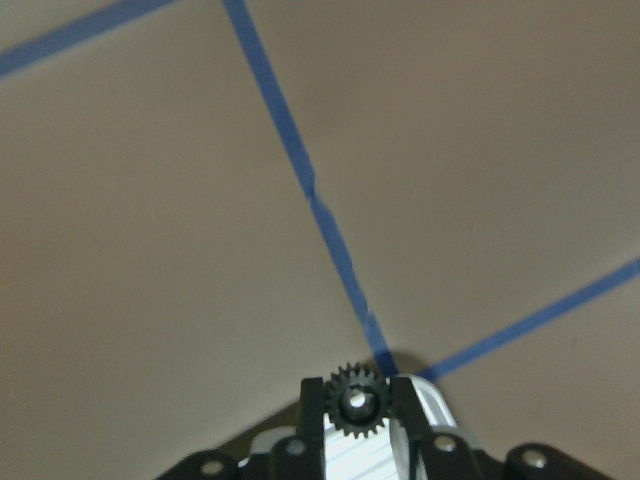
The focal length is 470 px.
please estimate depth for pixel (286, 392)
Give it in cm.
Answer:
Around 27.5 centimeters.
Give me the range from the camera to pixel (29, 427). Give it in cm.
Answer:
Around 26.1 centimeters.
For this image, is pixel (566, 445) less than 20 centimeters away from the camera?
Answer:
No.
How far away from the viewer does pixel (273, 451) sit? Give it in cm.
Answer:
Around 10.9 centimeters.
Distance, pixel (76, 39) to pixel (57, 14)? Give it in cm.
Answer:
Around 1.3 centimeters.
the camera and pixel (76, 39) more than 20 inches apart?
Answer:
No.
